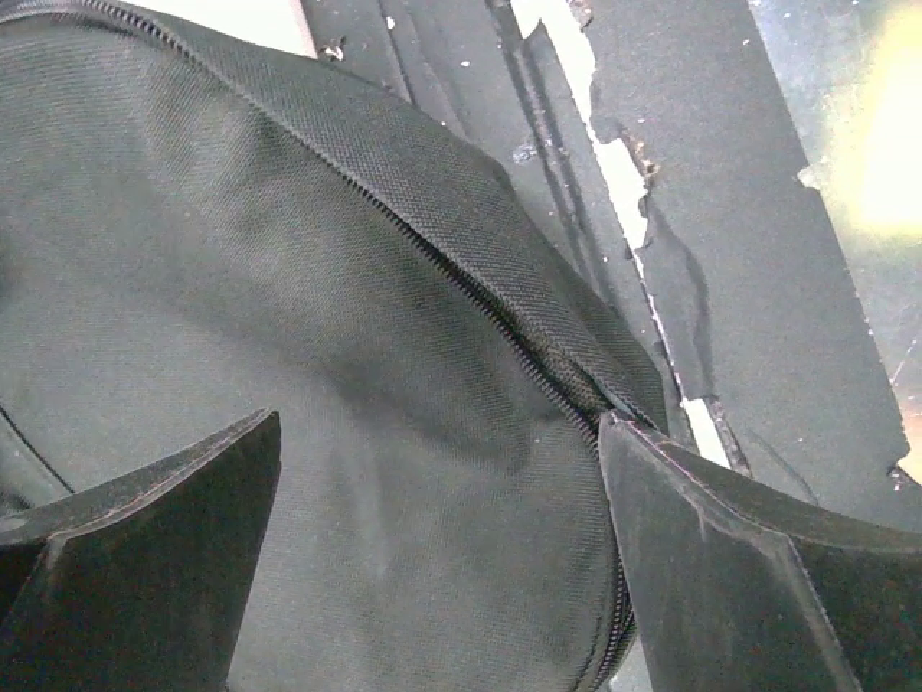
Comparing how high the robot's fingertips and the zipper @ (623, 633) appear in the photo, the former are higher.
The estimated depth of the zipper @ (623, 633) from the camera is 157mm.
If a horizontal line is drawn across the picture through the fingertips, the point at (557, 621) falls below it.
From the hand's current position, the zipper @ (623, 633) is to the right.
